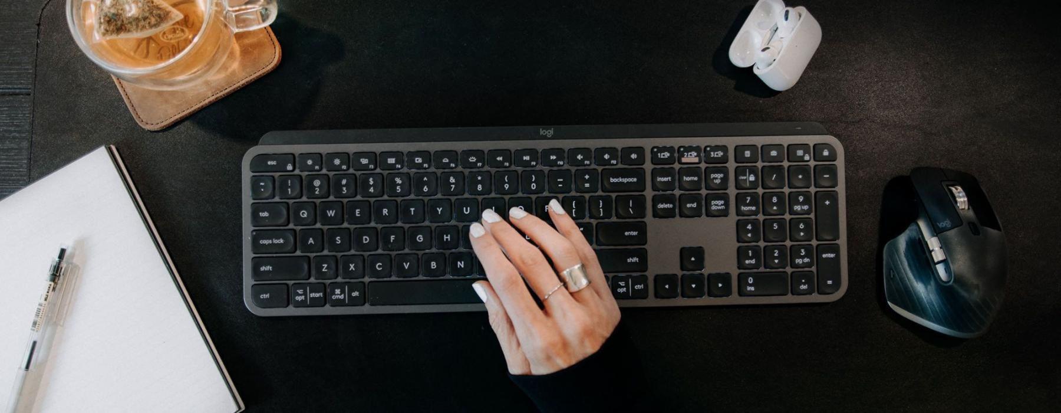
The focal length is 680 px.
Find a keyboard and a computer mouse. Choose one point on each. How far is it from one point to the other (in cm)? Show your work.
Keyboard: pixel (594, 173), depth ≈ 48.4 cm
Computer mouse: pixel (945, 255), depth ≈ 46.7 cm
Offset in the image plane ≈ 24.6 cm
Depth offset = 48.4 - 46.7 = 1.7 cm
Total distance = √(offset in the image plane² + depth offset²) = √(24.6² + 1.7²) = 24.7 cm
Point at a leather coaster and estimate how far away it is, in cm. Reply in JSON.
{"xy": [205, 91], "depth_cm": 50.0}
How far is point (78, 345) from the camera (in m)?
0.490
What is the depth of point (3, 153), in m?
0.511
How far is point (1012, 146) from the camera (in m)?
0.509
